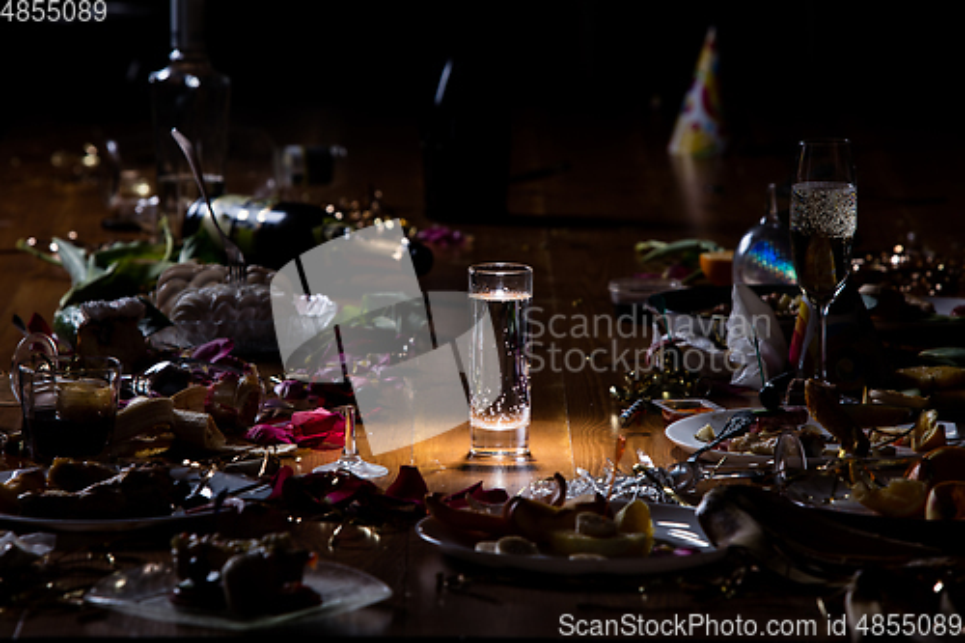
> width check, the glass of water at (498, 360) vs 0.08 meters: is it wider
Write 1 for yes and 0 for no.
0
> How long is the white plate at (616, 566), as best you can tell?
approximately 0.2 meters
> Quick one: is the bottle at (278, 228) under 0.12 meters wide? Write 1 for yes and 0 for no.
1
